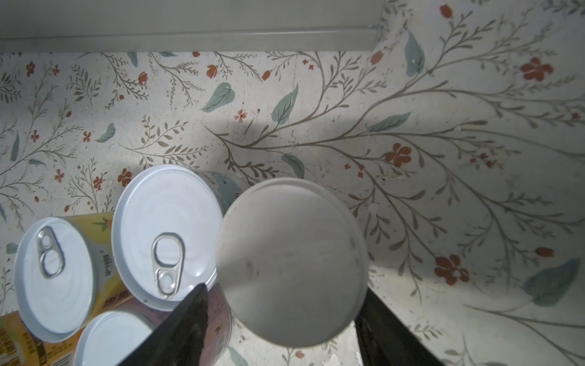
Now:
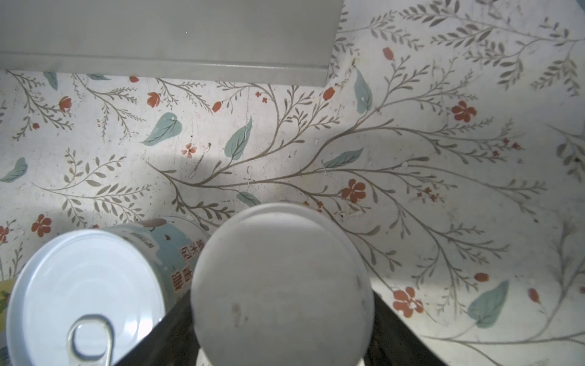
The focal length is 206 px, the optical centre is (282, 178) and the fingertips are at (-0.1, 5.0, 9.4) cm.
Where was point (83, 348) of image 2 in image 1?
[162, 258]
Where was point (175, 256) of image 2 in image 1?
[230, 196]
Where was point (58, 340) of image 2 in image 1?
[145, 249]
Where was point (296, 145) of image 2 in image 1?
[340, 109]
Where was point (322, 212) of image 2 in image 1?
[364, 174]
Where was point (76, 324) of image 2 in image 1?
[158, 238]
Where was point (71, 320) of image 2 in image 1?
[154, 235]
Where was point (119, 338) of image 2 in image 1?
[188, 253]
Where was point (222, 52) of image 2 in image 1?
[275, 18]
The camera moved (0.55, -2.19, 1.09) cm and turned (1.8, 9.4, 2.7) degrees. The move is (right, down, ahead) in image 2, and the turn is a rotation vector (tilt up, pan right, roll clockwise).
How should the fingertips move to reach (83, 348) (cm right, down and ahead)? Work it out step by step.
Same point in image 1: (162, 258)
Lens distortion: small
Corrected for the turn = (162, 258) rotated by (-1.8, -9.4, -2.7) degrees = (114, 283)
Disparity in y = 283 − 348 = -65 px
Pixels from centre = 283 − 178 = 105 px
Depth = (focal length × move down − pixels from centre × move ahead) ÷ disparity = (206 × (-2.19) − 105 × 1.09) ÷ (-65) = (-451.14 − 114.45) ÷ (-65) = -565.59 ÷ (-65) = 8.7 cm
Right of the camera ≈ -8.4 cm
Down from the camera ≈ 6.8 cm
From the fingertips = (right, down, depth) − fingertips = (-8.4, 6.8, 8.7) − (-0.1, 5.0, 9.4) = (-8.3, 1.8, -0.7) cm
Is that point where the fingertips would close? no
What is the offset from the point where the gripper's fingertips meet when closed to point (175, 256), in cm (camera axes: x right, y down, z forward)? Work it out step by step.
Same point in image 1: (230, 196)
Lens distortion: small
Corrected for the turn = (230, 196) rotated by (-1.8, -9.4, -2.7) degrees = (193, 207)
Disparity in y = 207 − 256 = -49 px
Pixels from centre = 207 − 178 = 29 px
Depth = (focal length × move down − pixels from centre × move ahead) ÷ disparity = (206 × (-2.19) − 29 × 1.09) ÷ (-49) = (-451.14 − 31.61) ÷ (-49) = -482.75 ÷ (-49) = 9.9 cm
Right of the camera ≈ -5.1 cm
Down from the camera ≈ 3.5 cm
From the fingertips = (right, down, depth) − fingertips = (-5.1, 3.5, 9.9) − (-0.1, 5.0, 9.4) = (-5.0, -1.5, 0.5) cm
Is that point where the fingertips would close? maybe
